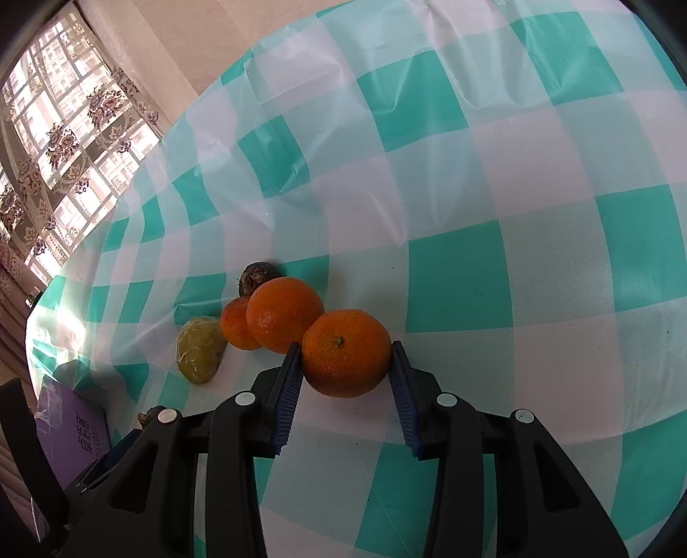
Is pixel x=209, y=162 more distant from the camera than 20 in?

Nope

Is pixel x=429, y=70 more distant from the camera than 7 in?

Nope

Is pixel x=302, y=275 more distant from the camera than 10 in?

Nope

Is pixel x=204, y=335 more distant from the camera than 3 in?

Yep

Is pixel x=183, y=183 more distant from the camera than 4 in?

Yep

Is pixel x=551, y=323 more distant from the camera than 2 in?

Yep

